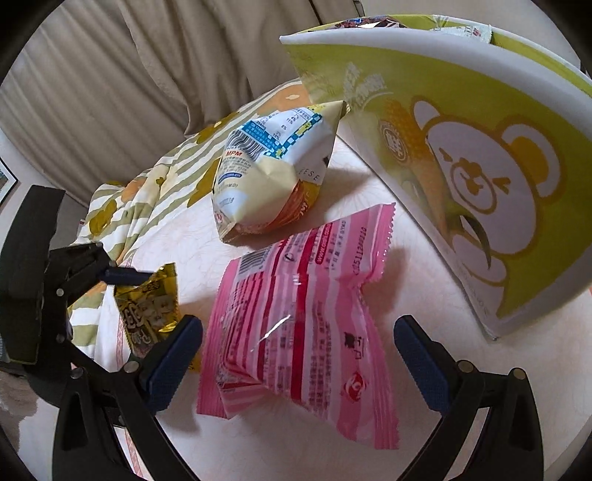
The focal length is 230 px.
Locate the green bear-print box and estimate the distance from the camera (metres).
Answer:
(481, 167), 0.050 metres

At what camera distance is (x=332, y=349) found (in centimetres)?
7.3

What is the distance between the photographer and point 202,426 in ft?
0.410

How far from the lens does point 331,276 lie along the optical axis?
87 mm

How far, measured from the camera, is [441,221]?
100 mm

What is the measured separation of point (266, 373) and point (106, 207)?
1.221m

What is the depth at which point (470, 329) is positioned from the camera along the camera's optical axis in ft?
0.318

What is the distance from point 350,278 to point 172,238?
0.819 ft

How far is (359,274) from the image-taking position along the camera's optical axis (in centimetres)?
9.2

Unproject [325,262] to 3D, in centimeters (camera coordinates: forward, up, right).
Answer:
(9.1, -0.4, 1.2)

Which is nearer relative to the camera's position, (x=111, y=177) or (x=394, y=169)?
(x=394, y=169)

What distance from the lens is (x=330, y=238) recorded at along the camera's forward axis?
0.099m

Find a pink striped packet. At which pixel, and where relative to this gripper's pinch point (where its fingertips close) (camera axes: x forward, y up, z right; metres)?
(303, 322), offset (-0.053, 0.012, 0.002)

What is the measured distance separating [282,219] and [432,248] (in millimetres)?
103

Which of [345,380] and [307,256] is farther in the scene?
[307,256]

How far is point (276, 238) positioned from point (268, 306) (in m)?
0.111

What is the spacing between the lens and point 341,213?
0.572 ft

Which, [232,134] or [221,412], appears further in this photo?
[232,134]

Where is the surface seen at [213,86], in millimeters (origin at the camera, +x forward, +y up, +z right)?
(901, 876, -437)
